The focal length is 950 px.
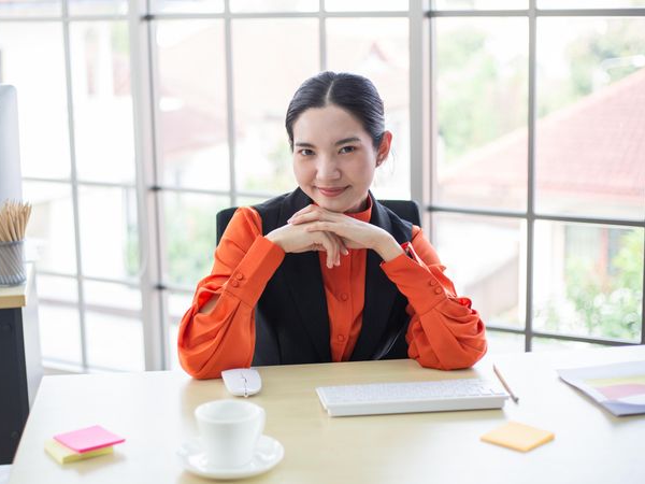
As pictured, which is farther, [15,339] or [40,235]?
[40,235]

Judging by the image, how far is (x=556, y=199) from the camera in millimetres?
3392

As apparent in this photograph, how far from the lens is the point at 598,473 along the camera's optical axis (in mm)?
1452

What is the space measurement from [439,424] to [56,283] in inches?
281

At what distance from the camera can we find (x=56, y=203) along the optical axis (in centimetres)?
442

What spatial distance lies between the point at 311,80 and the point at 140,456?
94 cm

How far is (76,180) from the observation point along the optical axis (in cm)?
366

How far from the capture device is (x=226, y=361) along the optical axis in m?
1.90

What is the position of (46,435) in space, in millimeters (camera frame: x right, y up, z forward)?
(-465, -326, 1604)

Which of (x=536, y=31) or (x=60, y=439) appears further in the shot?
(x=536, y=31)

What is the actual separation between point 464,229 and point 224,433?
1110cm

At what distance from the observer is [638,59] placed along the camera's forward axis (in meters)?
2.78

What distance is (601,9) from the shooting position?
268 cm

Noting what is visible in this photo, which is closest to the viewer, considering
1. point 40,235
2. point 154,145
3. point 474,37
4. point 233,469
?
point 233,469

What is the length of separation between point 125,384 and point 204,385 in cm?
15

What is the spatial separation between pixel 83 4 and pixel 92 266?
3557 millimetres

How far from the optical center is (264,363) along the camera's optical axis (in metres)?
2.15

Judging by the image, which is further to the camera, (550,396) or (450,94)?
(450,94)

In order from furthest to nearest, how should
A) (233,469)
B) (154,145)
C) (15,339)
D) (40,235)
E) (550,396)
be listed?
(40,235), (154,145), (15,339), (550,396), (233,469)

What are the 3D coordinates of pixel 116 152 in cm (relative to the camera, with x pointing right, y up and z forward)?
(-91, 40, 419)

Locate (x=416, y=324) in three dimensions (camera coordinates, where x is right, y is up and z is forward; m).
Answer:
(0.20, -0.18, 2.03)

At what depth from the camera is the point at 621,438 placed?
5.20ft

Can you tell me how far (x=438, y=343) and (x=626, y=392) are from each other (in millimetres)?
374
